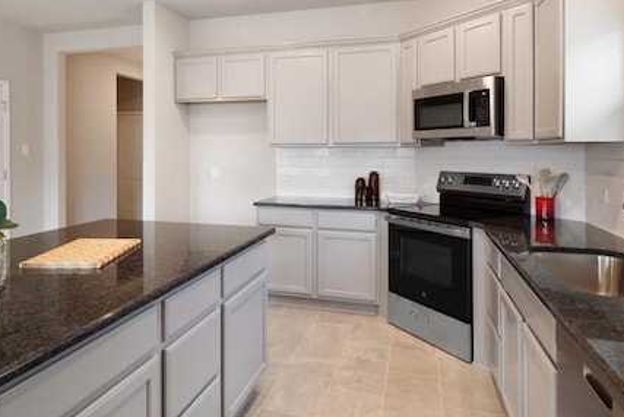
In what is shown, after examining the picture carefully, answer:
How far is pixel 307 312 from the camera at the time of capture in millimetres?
3817

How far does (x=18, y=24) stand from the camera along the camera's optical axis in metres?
4.36

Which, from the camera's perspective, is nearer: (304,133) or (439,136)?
(439,136)

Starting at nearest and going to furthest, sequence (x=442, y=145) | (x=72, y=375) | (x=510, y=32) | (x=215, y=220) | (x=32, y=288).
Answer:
(x=72, y=375), (x=32, y=288), (x=510, y=32), (x=442, y=145), (x=215, y=220)

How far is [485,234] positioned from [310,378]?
1341 mm

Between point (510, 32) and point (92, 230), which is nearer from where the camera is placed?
point (92, 230)

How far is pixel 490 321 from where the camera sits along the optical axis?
2.65m

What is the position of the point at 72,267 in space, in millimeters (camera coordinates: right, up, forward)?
(-876, -211, 1556)

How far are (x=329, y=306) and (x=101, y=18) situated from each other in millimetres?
3620

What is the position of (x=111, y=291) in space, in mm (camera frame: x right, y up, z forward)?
(-615, -253, 1320)

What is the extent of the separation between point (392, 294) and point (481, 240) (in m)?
0.97

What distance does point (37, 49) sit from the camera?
472 cm

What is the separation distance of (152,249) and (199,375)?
0.56 metres

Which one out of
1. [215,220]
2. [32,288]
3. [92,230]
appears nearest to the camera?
[32,288]

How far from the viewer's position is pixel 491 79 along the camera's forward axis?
291cm

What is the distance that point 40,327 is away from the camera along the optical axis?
1.04 meters

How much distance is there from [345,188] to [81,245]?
2648 millimetres

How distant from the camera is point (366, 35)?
157 inches

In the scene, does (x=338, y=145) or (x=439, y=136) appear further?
(x=338, y=145)

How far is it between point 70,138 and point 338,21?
3.79m

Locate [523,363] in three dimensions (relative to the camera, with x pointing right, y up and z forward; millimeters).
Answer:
(814, -594, 1795)

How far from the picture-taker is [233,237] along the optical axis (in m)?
2.17

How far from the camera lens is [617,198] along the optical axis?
2457 millimetres
